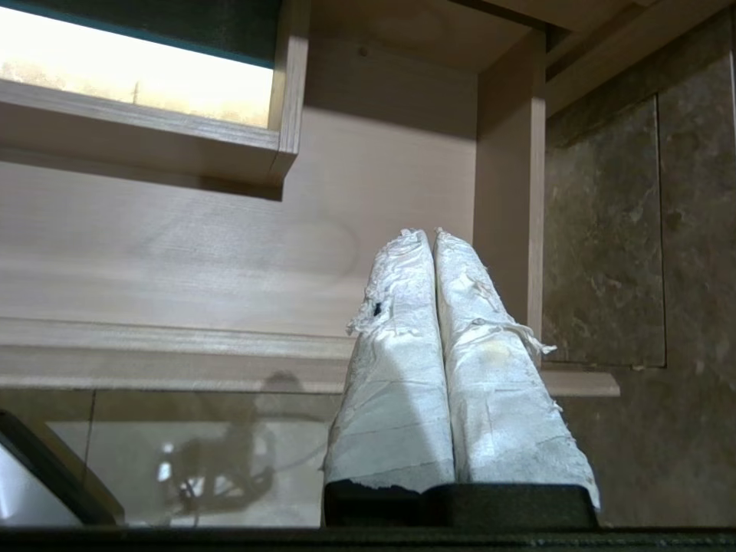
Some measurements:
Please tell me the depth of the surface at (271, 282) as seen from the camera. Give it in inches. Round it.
21
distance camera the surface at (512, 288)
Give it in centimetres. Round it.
56
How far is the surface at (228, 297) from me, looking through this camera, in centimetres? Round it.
53
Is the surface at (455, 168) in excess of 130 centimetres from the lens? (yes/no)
no
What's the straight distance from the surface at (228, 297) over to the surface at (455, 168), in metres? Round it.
0.32
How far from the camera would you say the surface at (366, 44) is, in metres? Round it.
0.60
